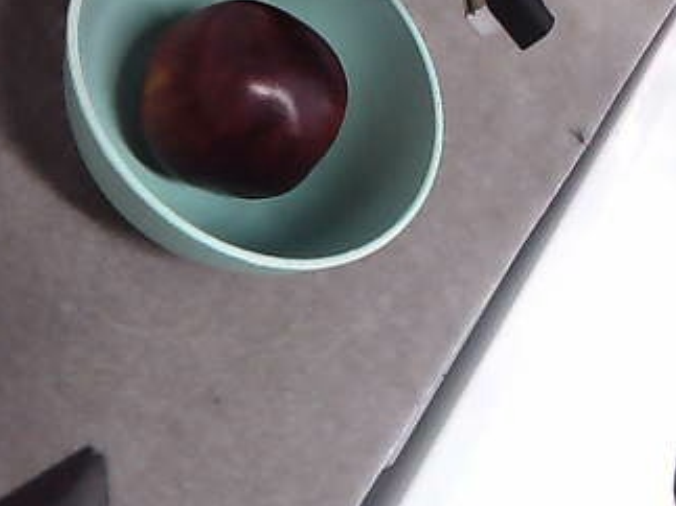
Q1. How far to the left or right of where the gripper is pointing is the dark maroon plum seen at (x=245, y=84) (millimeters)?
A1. Approximately 44 millimeters to the left.

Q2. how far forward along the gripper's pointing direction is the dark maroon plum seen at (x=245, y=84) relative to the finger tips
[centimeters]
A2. The dark maroon plum seen at (x=245, y=84) is 16.6 centimeters ahead.

